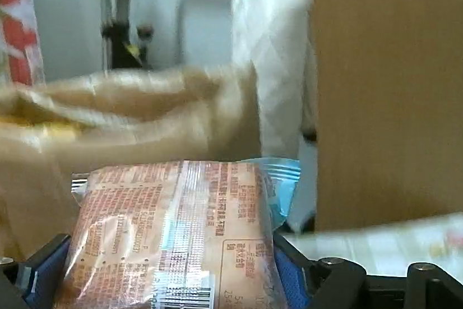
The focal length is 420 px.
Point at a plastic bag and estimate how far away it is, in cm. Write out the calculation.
Pixel: (170, 265)
Opposite edges: (66, 261), (273, 261)
Apparent span = 273 - 66 = 207 px
Real span ~ 5.9 cm
Distance from the camera = focal length * real span / apparent span = 420 * 5.9 / 207 = 12.0 cm
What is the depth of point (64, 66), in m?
1.644
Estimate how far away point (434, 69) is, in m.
0.489
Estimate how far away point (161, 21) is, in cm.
154.7
